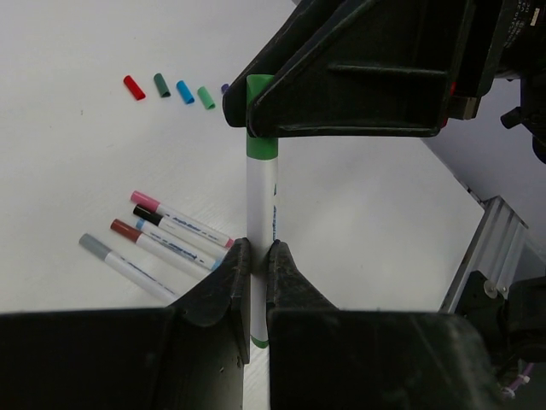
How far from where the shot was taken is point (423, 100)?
13.6cm

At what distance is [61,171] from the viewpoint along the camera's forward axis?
1.129ft

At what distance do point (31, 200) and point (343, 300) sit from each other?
36.3 centimetres

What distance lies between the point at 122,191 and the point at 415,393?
380mm

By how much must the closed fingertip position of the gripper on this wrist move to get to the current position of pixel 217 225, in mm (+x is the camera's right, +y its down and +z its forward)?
(-63, 3, 244)

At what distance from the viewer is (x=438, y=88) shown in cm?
13.2

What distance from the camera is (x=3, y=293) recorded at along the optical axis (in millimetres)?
288

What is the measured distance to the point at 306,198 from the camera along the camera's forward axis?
18.25 inches

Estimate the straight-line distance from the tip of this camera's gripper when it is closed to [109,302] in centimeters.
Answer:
23.9

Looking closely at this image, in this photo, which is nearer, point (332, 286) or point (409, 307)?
point (332, 286)

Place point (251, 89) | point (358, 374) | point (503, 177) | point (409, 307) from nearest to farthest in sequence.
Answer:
point (358, 374), point (251, 89), point (409, 307), point (503, 177)

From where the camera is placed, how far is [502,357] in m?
0.43

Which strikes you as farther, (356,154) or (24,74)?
(356,154)

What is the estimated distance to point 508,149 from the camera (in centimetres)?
58.7

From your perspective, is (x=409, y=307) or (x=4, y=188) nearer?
(x=4, y=188)

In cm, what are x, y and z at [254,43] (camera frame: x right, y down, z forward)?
(-3.3, -26.8, 53.5)

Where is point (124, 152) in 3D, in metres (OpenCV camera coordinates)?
(-0.173, -0.065, 0.379)

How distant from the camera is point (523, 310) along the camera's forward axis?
0.39 meters

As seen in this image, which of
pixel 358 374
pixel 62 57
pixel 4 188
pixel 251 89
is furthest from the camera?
pixel 62 57

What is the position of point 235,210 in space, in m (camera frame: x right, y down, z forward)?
(-0.050, 0.001, 0.411)

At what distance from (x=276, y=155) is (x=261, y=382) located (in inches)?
11.63

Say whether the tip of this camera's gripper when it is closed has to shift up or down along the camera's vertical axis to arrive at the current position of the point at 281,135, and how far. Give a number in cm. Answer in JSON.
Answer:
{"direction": "up", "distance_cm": 4.3}

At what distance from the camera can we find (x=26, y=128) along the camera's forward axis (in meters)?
0.34

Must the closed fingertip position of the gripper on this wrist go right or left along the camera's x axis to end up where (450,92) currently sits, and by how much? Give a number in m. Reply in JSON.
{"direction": "right", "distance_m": 0.078}

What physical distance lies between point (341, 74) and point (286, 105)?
0.97 inches

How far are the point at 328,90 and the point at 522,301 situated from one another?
42.4cm
